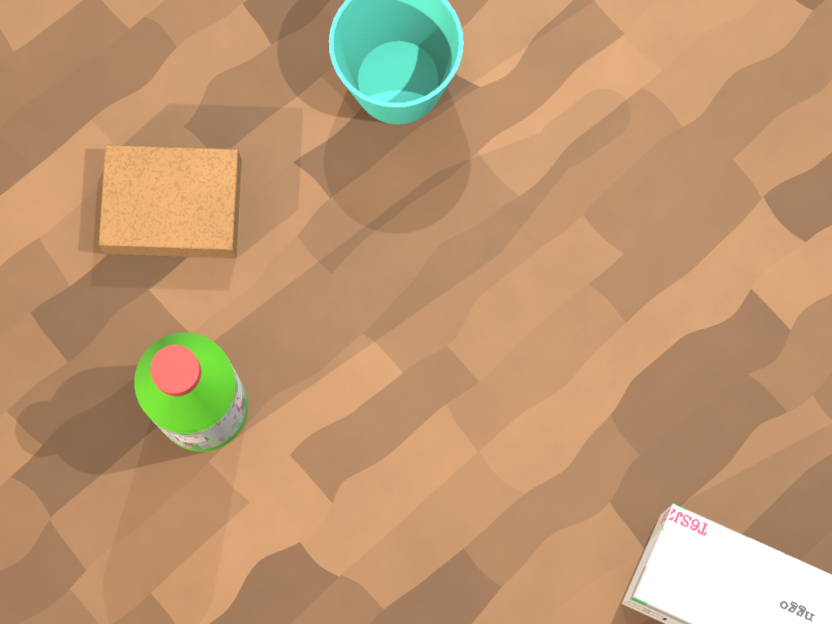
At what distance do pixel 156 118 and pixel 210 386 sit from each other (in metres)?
0.255

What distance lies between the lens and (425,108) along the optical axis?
1453mm

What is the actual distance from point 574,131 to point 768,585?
351 mm

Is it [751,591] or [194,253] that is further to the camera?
[194,253]

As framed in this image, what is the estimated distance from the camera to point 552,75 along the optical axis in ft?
4.932

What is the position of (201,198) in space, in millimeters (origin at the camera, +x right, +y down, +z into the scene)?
(-147, -78, 1458)

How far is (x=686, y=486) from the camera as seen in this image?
1449 millimetres

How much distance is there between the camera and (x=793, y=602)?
4.441 feet

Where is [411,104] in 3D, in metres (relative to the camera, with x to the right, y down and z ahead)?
(-0.003, -0.137, 1.408)

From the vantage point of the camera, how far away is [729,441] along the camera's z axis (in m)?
1.454

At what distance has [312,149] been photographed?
1.495m

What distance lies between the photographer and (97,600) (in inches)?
56.60

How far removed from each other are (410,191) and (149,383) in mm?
261

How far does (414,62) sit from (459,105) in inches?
1.71

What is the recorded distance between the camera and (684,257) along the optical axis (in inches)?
58.20

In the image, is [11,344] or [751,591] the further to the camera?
[11,344]

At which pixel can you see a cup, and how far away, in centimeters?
(396, 54), 150.3 centimeters
